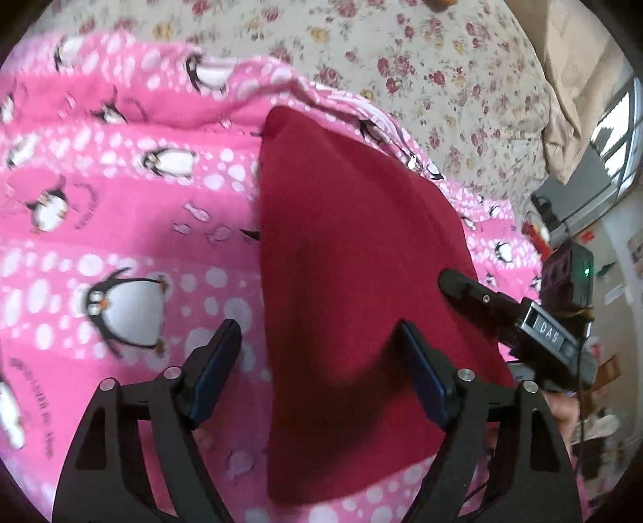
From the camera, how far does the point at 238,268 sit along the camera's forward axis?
0.486 ft

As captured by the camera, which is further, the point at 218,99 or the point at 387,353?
the point at 218,99

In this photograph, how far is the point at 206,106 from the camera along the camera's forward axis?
182mm

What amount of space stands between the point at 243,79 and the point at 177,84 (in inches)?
2.56

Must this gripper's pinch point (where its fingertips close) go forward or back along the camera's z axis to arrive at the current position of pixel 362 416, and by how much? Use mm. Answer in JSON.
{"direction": "back", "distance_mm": 34}

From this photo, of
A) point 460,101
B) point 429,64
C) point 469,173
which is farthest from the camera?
point 469,173

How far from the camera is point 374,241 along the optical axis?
13.7cm

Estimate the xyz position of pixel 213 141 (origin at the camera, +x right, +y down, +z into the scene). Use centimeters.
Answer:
(-10.1, -11.7, 20.2)

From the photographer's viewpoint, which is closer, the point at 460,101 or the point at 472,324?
the point at 472,324

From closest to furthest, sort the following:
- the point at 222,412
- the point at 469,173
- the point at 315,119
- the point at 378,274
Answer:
the point at 222,412 → the point at 378,274 → the point at 315,119 → the point at 469,173

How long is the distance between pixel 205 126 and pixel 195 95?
3.6 cm

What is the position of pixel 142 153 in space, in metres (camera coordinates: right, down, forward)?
(-0.158, -0.099, 0.165)

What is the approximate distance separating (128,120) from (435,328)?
31.3cm

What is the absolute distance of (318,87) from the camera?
21.1 centimetres

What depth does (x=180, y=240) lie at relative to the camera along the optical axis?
0.463 ft

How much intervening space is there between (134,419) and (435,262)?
0.188m

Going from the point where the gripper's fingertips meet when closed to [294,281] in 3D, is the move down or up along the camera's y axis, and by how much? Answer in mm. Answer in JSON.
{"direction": "up", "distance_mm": 26}

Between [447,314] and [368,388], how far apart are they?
0.072m

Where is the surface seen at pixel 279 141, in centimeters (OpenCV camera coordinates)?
(-3.2, -10.1, 18.4)

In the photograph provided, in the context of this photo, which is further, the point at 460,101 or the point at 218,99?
the point at 460,101

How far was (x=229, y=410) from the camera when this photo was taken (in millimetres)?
96

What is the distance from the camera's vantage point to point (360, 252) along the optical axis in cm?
12.9

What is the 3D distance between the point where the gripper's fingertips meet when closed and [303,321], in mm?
17

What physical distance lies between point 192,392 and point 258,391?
0.051m

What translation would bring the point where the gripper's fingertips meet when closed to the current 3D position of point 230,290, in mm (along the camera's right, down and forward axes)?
(-51, -20, 6)

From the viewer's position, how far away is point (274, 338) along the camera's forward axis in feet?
0.403

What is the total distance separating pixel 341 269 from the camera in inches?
4.80
